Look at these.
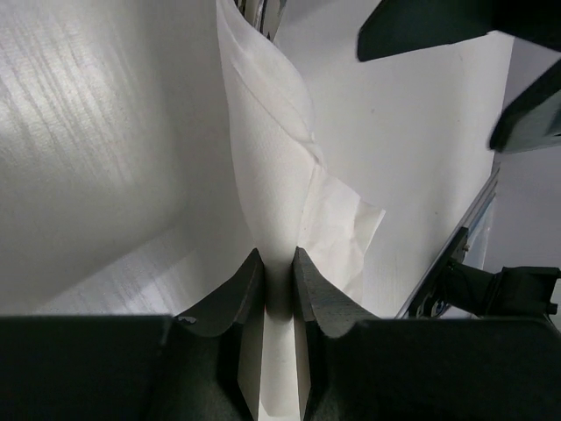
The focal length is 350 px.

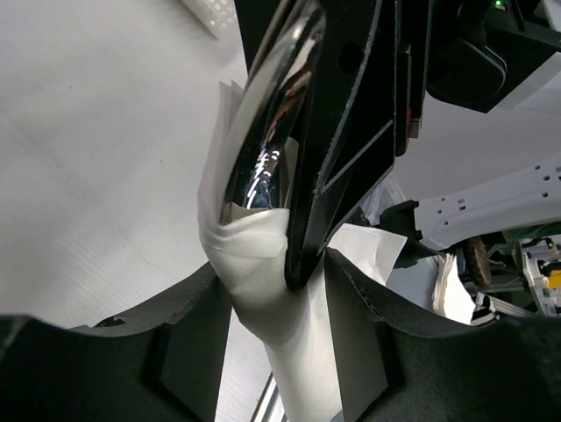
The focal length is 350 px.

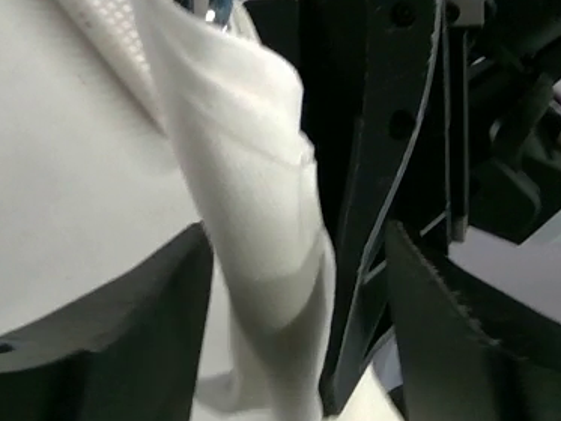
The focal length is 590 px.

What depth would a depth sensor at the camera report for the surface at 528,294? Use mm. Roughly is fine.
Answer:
835 mm
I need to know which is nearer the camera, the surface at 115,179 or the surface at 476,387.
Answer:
the surface at 476,387
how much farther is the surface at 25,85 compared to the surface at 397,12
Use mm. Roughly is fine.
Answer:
308 mm
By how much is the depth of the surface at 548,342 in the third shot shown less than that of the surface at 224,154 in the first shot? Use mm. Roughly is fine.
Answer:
85 mm
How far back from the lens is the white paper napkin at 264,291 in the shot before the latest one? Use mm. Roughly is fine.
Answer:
127 mm
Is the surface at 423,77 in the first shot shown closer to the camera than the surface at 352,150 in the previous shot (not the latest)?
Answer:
no
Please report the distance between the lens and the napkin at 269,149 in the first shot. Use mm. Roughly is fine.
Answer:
118 mm
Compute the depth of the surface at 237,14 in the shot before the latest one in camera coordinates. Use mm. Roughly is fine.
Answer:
131 mm
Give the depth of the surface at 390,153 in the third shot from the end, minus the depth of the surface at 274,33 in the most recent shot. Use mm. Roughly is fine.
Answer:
96 mm
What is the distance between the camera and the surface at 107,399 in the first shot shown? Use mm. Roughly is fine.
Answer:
29 mm
